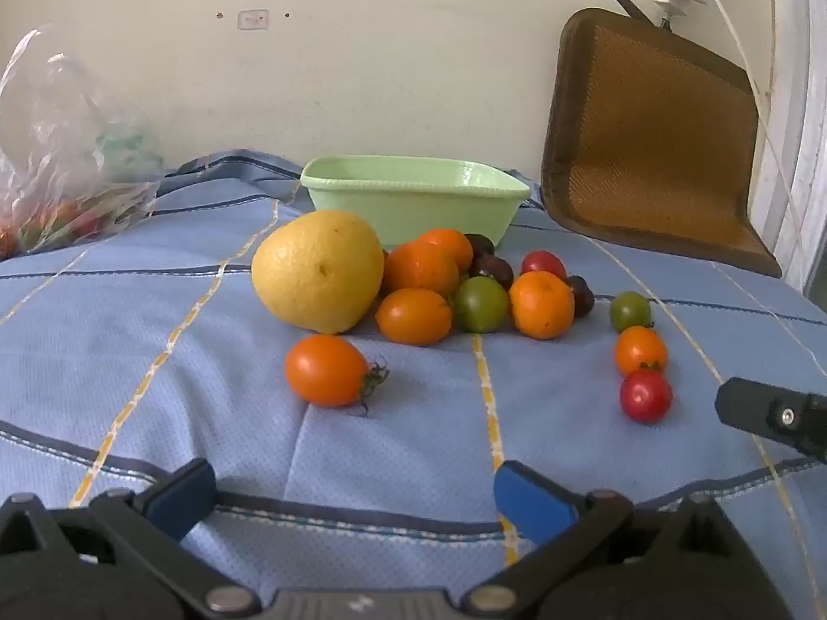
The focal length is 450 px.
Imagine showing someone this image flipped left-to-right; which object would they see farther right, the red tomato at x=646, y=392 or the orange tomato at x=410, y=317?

the orange tomato

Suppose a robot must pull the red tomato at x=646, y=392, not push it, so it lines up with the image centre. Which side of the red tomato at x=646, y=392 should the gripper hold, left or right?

left

